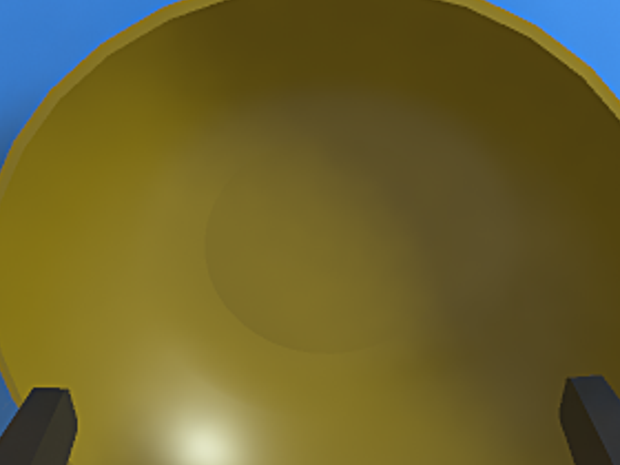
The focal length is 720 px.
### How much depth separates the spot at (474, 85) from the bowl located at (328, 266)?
4.6 cm.

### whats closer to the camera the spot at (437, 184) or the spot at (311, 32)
The spot at (311, 32).

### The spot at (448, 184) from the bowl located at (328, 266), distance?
4.5 cm.

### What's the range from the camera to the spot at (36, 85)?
20.4 cm.

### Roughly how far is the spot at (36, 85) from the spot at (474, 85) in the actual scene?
12.7 cm.

